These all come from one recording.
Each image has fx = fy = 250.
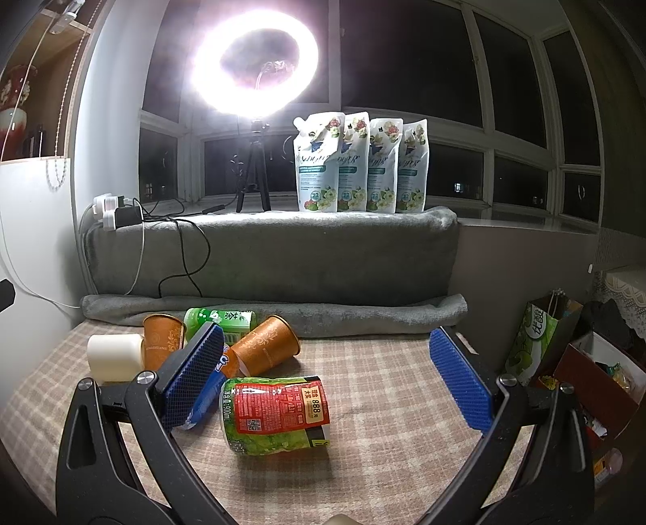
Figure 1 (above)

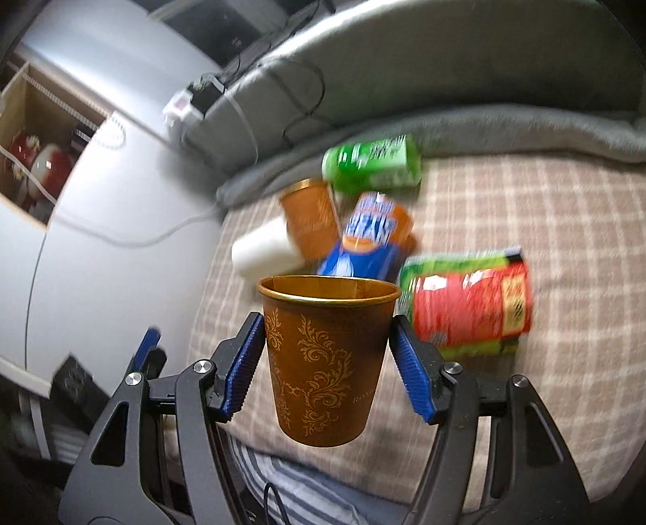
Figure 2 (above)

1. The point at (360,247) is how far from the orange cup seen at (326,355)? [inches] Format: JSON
{"value_in": 5.7}
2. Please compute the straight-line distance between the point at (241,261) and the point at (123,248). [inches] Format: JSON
{"value_in": 13.0}
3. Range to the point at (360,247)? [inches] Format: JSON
{"value_in": 8.9}
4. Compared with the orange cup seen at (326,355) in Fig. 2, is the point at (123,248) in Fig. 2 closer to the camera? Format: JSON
{"value": false}
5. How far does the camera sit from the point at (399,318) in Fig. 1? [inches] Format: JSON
{"value_in": 15.6}
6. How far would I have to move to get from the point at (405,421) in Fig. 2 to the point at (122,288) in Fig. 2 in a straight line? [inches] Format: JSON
{"value_in": 21.9}
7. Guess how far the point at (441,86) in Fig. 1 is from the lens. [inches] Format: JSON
{"value_in": 40.4}
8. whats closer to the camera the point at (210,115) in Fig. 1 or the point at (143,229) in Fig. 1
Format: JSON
{"value": "point at (143,229) in Fig. 1"}
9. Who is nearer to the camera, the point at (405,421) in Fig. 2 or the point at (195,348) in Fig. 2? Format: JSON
{"value": "point at (405,421) in Fig. 2"}
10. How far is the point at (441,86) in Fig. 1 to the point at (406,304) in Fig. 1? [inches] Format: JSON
{"value_in": 50.1}
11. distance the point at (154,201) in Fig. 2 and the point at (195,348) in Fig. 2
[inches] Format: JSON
{"value_in": 13.3}
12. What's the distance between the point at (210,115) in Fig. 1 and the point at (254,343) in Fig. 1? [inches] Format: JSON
{"value_in": 45.4}
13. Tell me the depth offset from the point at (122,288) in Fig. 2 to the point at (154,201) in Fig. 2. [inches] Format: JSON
{"value_in": 2.5}
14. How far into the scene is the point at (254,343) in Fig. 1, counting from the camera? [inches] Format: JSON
{"value_in": 12.1}
